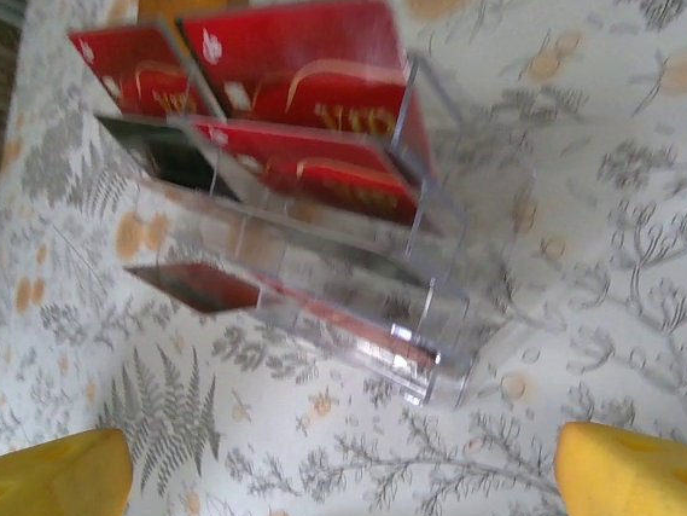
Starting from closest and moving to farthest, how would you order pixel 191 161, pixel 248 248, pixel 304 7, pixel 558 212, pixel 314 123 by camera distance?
pixel 304 7 < pixel 314 123 < pixel 558 212 < pixel 191 161 < pixel 248 248

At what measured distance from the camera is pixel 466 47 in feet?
0.71

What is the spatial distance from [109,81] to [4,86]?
2.079ft

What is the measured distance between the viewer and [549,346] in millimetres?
175

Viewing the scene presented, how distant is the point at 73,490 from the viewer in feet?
0.24

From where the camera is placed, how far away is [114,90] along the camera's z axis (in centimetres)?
22.3

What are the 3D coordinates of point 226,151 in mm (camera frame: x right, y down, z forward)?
(-46, -41, 184)

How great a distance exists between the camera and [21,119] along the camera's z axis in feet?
1.93

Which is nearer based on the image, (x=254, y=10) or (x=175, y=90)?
(x=254, y=10)

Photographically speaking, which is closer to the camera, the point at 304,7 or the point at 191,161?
the point at 304,7

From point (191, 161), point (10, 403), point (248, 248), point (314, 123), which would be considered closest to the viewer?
point (314, 123)

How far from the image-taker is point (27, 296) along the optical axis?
49.1cm

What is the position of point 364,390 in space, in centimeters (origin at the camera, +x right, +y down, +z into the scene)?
(1.0, 6.3, 22.1)

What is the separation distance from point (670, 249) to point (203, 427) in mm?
258

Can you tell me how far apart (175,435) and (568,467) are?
0.892ft

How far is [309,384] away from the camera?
24.2 centimetres

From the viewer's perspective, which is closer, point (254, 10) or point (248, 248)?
point (254, 10)

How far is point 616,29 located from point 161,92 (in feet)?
0.60

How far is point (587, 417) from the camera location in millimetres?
164

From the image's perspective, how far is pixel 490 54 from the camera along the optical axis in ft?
0.69

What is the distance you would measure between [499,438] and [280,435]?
0.386 feet

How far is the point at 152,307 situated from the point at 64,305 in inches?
5.94

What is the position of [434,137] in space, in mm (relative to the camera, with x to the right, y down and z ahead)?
(42, -56, 220)
